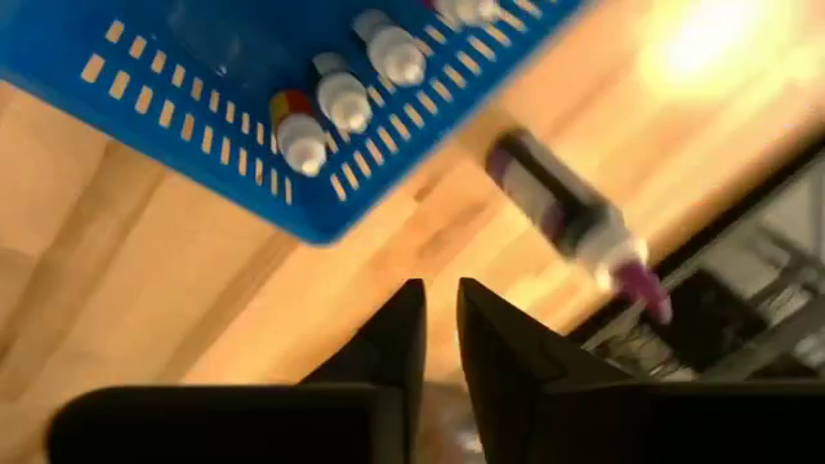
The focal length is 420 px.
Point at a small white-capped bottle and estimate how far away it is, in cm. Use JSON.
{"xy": [396, 57], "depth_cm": 14.5}
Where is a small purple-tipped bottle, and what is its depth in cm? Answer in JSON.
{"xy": [571, 213], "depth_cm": 19.3}
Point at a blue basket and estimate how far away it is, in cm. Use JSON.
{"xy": [168, 70], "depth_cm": 14.7}
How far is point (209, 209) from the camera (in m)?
0.20
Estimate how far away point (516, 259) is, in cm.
31.9
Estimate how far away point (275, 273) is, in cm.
24.2
